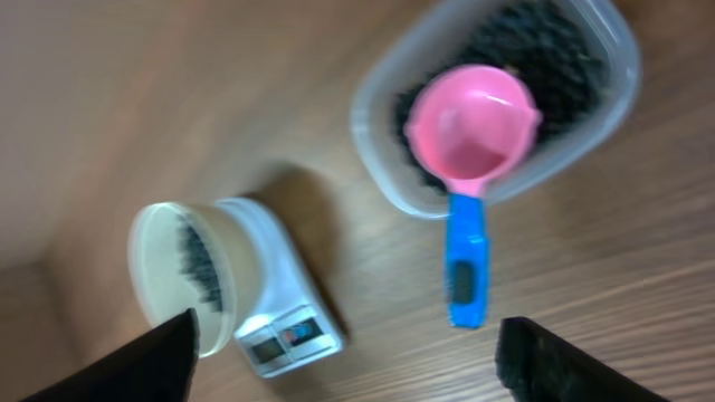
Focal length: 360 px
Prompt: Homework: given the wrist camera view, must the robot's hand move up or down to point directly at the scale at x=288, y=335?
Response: It has to go down to point at the scale.

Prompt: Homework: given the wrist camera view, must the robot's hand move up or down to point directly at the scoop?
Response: It has to go up to point at the scoop.

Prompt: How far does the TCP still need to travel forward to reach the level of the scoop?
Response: 17.1 cm forward.

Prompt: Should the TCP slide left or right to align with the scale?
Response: Pretty sure it's left.

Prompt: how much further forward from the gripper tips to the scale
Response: The scale is 24.5 cm ahead.

